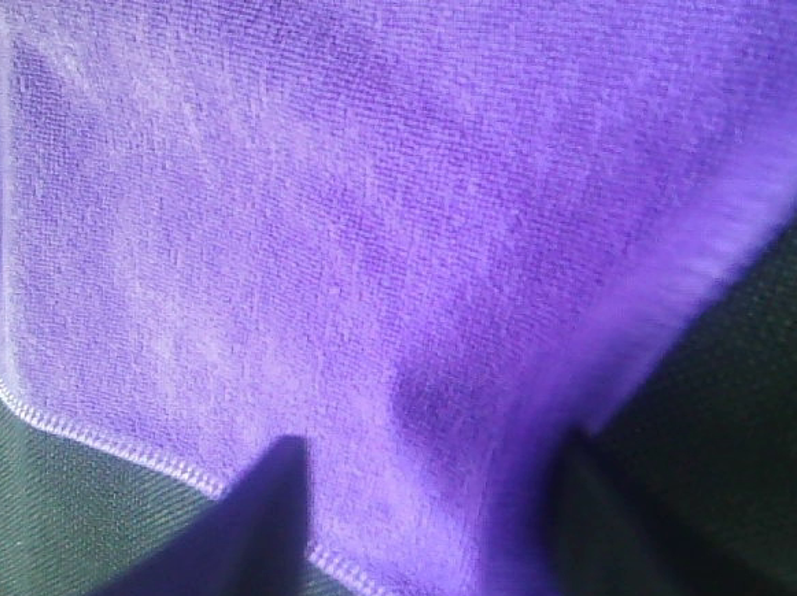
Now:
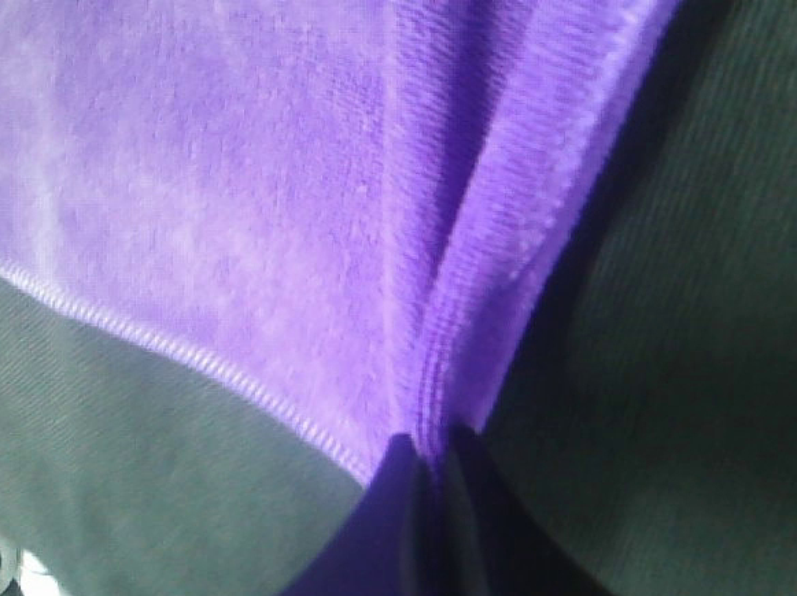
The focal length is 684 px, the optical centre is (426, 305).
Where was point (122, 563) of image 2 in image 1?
out of view
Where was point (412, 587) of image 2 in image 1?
on the gripper
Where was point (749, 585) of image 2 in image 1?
out of view
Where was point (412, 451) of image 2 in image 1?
on the gripper
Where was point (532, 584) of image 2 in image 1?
on the gripper
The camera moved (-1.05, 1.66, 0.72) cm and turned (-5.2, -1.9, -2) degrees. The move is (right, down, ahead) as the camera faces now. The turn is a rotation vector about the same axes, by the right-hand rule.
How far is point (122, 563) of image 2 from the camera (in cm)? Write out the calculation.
Same point in image 1: out of view, so can't triangulate
Depth by eye ≈ 22.9 cm
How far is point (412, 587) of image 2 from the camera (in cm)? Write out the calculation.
Same point in image 1: it moves with the camera, so can't triangulate
Depth by eye ≈ 7.4 cm
